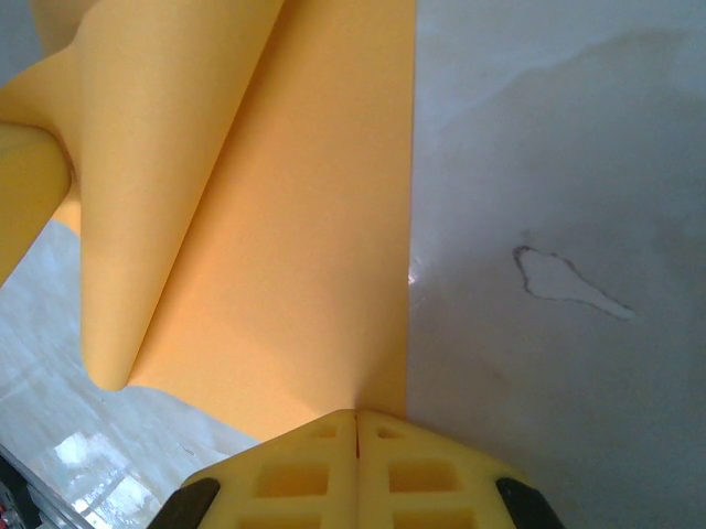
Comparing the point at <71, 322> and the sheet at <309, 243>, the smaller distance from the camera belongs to the sheet at <309, 243>.
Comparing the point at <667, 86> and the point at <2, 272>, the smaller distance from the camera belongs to the point at <667, 86>.
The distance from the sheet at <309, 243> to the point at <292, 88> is 2.7 cm.
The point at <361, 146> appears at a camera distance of 6.9 cm.
